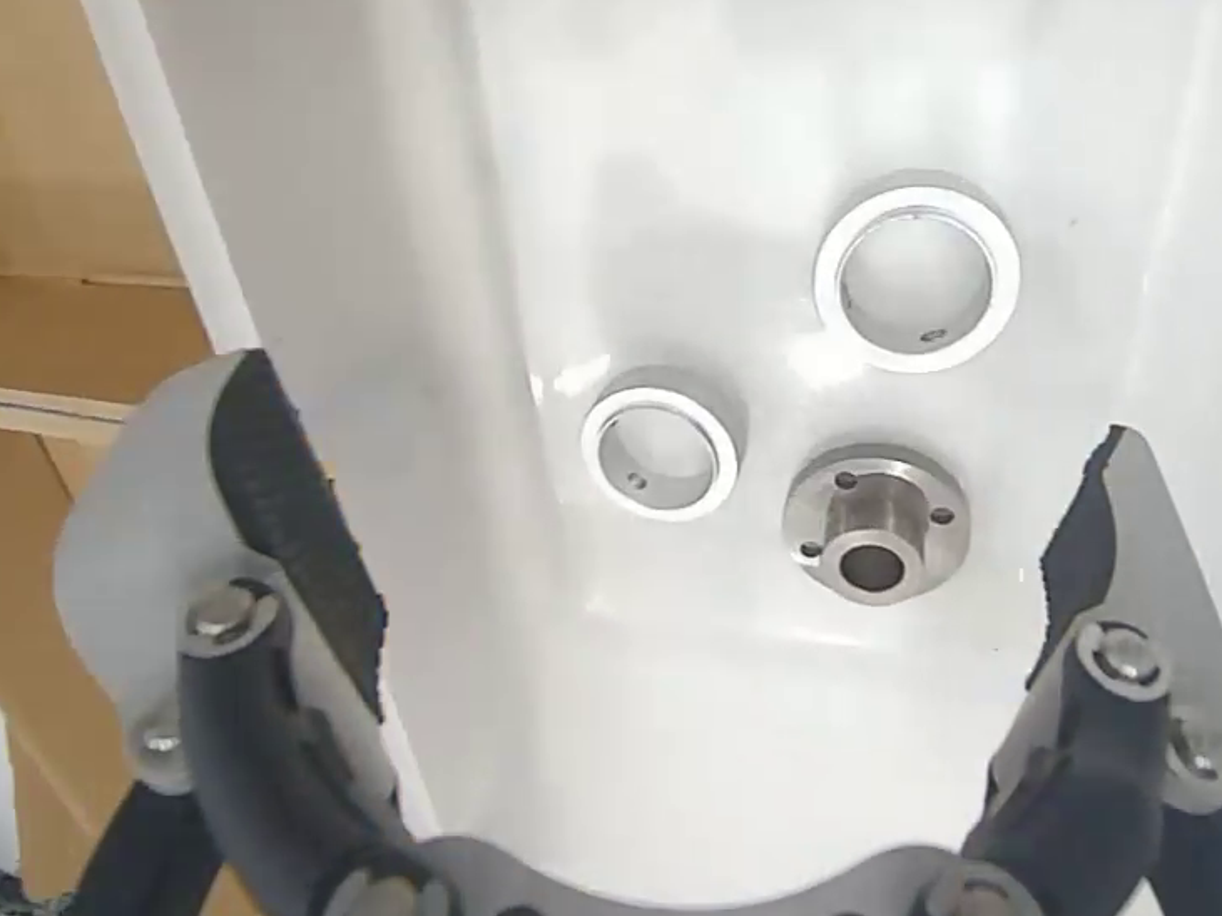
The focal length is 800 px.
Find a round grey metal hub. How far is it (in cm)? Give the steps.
Position in the image: (876, 524)
Endpoints: (783, 526), (968, 526)
Size in pixels = 968 - 783 = 185 px
Real size ≈ 5.5 cm
Depth = focal length × real size / size in pixels = 800 × 5.5 / 185 = 23.8 cm
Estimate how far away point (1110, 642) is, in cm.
8.2
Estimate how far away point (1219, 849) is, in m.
0.07
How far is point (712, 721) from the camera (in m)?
0.32
